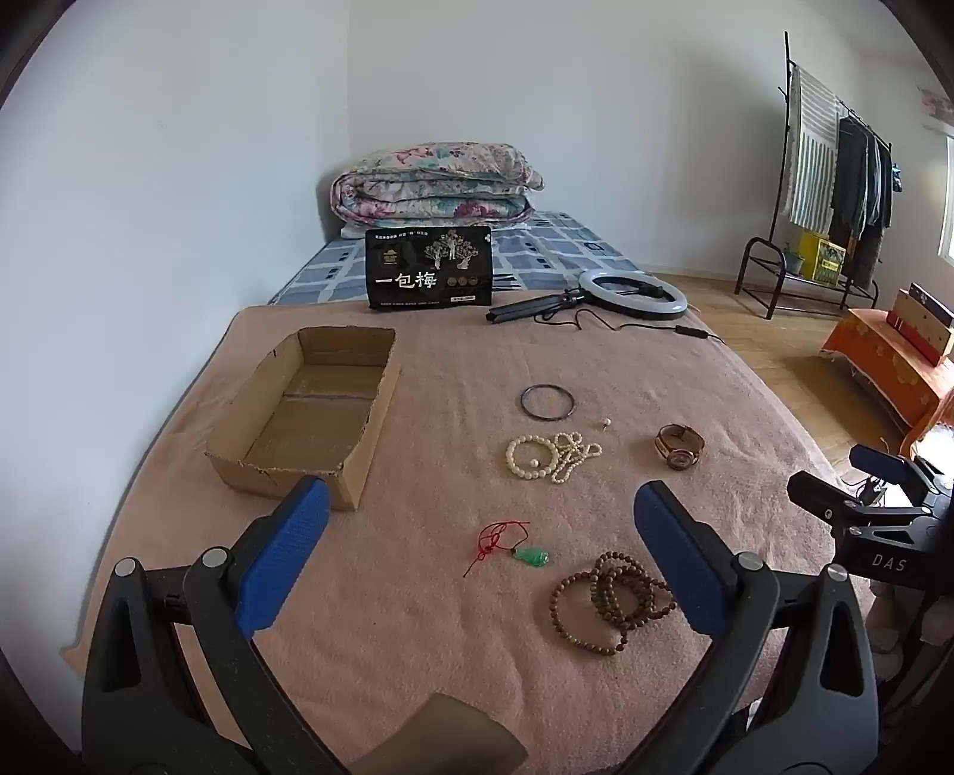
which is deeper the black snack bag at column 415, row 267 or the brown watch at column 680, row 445 the black snack bag
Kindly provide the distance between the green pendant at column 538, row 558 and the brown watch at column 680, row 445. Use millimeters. 234 millimeters
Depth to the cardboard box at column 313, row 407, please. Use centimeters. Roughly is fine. 44 centimeters
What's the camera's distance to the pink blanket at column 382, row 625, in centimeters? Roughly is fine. 24 centimeters
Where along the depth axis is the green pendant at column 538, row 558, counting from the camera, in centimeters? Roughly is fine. 29 centimeters
